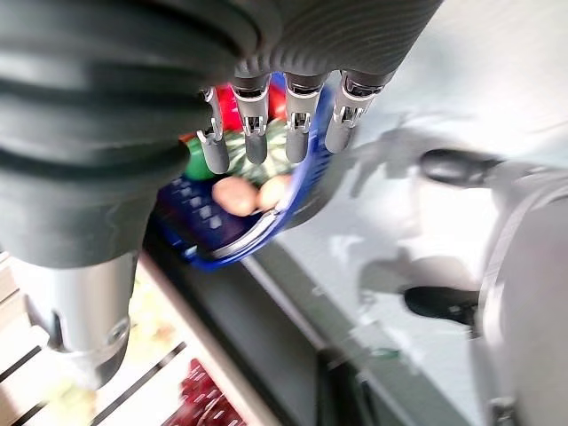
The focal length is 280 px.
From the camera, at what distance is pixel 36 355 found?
1.494ft

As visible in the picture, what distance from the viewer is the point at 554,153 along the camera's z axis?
51.0 cm

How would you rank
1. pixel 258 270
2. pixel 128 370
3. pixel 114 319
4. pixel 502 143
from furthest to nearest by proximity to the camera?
1. pixel 258 270
2. pixel 502 143
3. pixel 128 370
4. pixel 114 319

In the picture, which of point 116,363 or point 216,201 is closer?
point 116,363

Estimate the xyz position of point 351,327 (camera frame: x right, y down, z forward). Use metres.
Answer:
(0.204, 0.263, 0.722)

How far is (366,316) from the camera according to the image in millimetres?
700

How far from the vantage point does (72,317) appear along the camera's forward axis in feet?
0.198

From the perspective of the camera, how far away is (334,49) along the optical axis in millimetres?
75

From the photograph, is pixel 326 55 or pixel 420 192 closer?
pixel 326 55

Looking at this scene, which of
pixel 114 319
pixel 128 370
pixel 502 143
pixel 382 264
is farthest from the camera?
pixel 382 264

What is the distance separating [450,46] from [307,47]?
642 millimetres

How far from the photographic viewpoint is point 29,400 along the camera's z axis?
438 millimetres

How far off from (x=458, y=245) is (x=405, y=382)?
36.1 centimetres

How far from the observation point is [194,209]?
52.1 cm

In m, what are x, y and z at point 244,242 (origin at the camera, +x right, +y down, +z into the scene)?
(-0.041, 0.027, 0.433)

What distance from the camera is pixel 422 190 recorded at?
601 mm

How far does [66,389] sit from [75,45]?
1.878 ft

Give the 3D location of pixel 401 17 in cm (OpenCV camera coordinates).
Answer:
(3.1, -5.0, 6.8)

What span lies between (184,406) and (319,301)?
41.1 cm

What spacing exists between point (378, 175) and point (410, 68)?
0.213 m

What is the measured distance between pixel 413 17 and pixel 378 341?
2.470 ft

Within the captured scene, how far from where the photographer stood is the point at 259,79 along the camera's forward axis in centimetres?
12.3

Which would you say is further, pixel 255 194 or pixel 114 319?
pixel 255 194
